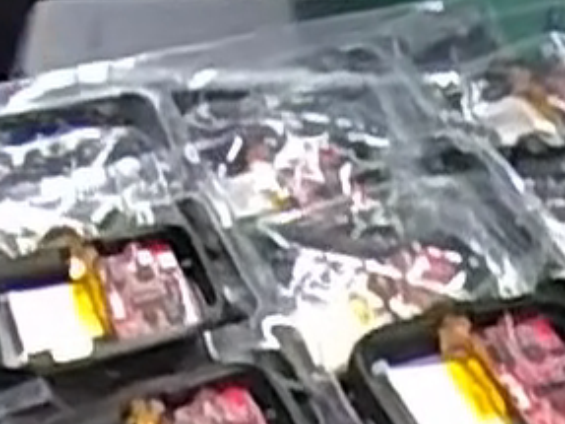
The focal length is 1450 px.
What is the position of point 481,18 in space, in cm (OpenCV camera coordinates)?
(4.9, -4.8, 36.1)

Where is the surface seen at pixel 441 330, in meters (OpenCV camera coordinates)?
(0.028, 0.020, 0.251)

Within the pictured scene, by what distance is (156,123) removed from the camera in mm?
327

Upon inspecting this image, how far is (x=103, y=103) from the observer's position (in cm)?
32.5

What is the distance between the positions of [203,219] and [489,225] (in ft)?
0.186

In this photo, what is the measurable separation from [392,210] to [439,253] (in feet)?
0.063

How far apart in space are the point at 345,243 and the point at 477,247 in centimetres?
2.6

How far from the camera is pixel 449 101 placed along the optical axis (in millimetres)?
328

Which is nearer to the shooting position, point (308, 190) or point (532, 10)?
point (308, 190)

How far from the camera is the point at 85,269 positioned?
270 mm

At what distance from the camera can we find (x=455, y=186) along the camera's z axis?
0.300 meters

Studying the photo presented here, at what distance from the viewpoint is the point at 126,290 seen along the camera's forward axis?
0.269m

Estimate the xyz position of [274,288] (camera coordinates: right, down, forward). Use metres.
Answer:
(-0.001, 0.014, 0.269)

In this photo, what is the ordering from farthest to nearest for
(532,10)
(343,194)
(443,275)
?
(532,10), (343,194), (443,275)

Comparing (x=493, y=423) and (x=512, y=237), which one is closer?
(x=493, y=423)

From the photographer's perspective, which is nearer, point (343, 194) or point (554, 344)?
point (554, 344)

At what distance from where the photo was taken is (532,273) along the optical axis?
27.1 cm

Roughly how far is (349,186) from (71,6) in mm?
148

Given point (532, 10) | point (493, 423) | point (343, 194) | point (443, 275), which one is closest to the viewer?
point (493, 423)

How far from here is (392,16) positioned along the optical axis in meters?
0.349

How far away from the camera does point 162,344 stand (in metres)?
0.252

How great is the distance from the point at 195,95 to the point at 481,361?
0.437 ft
